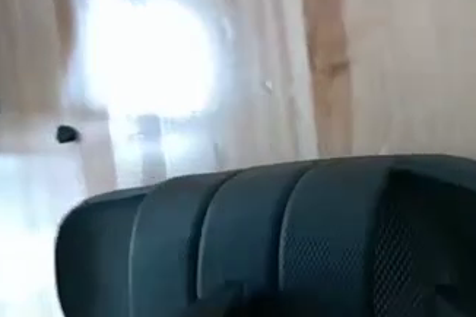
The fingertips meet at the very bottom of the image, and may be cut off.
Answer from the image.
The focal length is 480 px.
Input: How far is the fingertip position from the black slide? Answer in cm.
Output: 2
